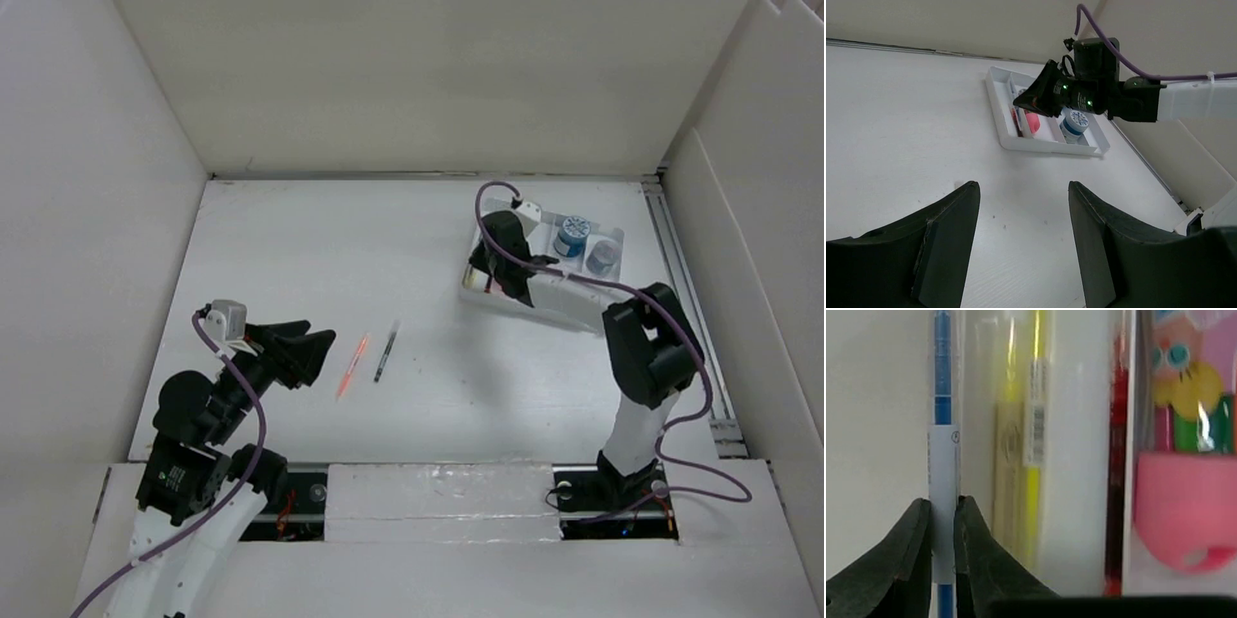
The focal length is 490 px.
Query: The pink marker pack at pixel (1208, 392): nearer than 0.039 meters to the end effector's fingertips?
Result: Nope
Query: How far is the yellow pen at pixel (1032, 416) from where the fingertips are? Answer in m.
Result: Around 0.082 meters to the yellow pen at pixel (1032, 416).
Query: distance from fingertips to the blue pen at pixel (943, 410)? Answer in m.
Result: About 0.031 meters.
